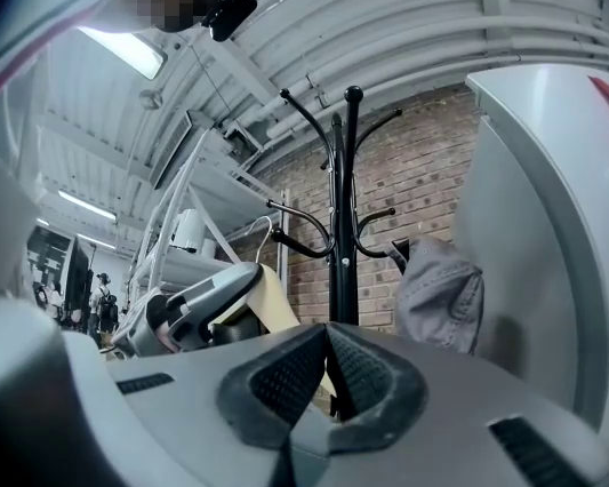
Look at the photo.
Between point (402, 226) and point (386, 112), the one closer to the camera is point (402, 226).
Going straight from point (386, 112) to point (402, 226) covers 87.4 centimeters.
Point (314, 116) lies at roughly 105.3 centimeters from the camera.
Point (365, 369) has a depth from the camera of 6.8 centimeters.
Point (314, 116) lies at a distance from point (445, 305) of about 132.7 centimeters.
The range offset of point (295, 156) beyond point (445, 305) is 121.5 centimeters.
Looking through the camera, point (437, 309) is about 15.5 centimeters away.
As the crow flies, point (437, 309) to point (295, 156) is 147.7 centimeters.
